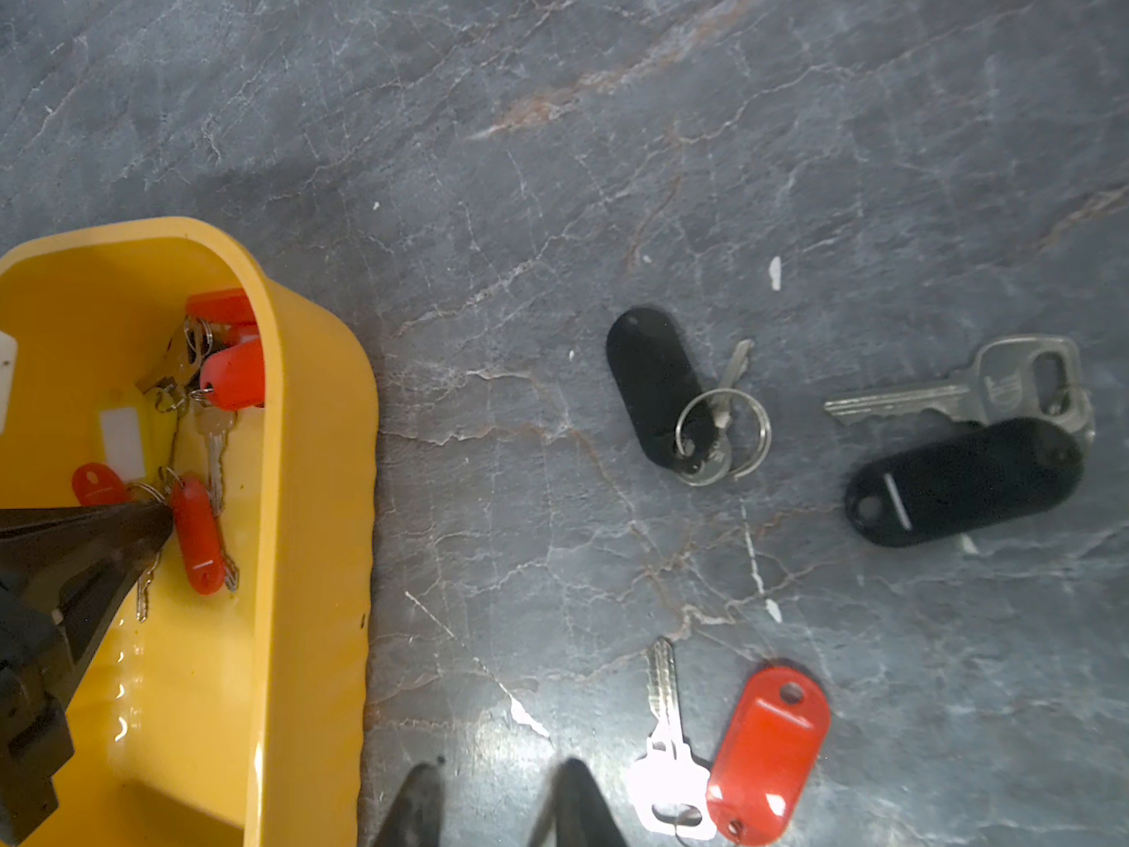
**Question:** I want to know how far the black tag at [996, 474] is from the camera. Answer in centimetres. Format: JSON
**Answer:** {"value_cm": 13.6}

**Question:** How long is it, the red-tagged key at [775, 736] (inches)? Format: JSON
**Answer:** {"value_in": 1.9}

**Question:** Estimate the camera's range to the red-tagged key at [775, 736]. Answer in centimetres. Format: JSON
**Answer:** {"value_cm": 15.5}

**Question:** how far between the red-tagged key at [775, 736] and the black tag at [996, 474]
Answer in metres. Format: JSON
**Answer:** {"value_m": 0.084}

